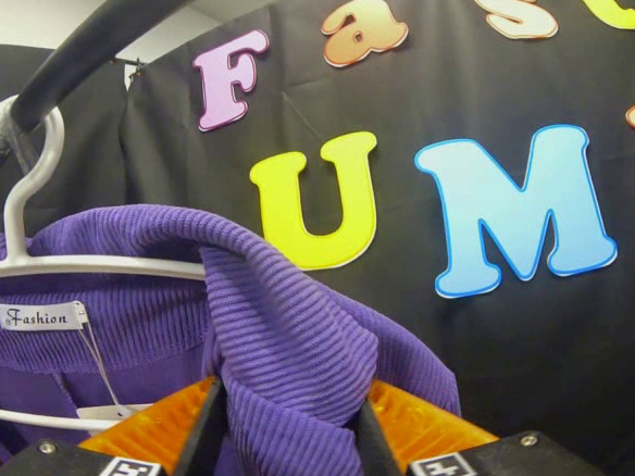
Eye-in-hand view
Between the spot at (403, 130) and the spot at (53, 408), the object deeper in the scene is the spot at (403, 130).
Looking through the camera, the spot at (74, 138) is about 91.5 cm away.
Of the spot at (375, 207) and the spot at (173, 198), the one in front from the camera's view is the spot at (375, 207).
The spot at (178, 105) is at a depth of 99.4 cm.
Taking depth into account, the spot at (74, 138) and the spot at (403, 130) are 102.6 cm apart.
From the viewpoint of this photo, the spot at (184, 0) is 7.0 cm away.
